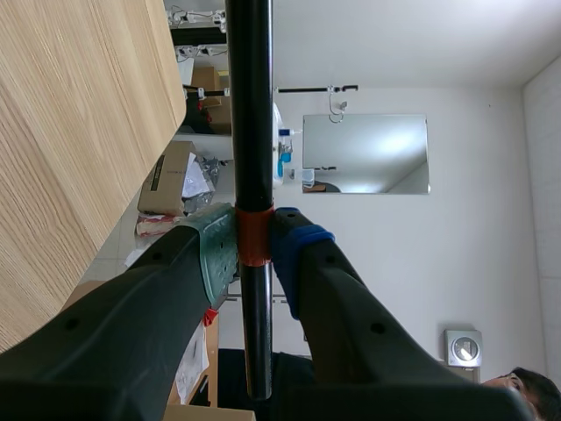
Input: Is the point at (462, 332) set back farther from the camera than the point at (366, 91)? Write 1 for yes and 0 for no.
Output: 0
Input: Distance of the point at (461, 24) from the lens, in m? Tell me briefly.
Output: 1.87 m, roughly.
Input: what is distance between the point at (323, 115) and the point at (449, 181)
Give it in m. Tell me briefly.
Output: Looks like 1.02 m.
